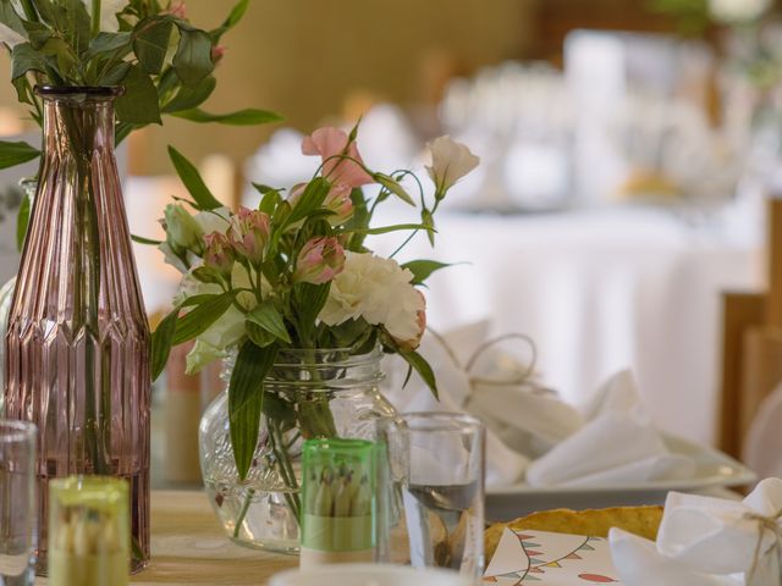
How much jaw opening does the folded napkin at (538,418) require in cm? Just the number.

9.6

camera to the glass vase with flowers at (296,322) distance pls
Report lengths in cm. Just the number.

112.6

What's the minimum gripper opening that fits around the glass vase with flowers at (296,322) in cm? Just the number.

15.0

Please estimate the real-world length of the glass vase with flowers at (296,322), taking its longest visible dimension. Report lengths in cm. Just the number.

22.6

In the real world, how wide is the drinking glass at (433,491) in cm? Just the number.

5.1

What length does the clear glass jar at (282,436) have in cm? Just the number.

12.7

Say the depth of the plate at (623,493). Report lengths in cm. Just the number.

139.2

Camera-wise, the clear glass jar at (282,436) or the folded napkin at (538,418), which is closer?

clear glass jar

